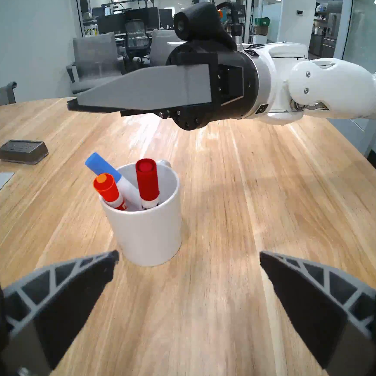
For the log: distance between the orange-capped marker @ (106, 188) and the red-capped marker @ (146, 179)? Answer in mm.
approx 35 mm

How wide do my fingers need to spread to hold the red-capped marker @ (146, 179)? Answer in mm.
Roughly 17 mm.

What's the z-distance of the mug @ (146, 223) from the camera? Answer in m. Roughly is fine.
It's 0.20 m away.

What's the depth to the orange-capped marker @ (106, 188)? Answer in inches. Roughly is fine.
Estimated at 7 in.

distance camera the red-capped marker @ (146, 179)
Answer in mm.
Depth: 168 mm.

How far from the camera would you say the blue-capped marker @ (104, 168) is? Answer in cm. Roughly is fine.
18 cm.

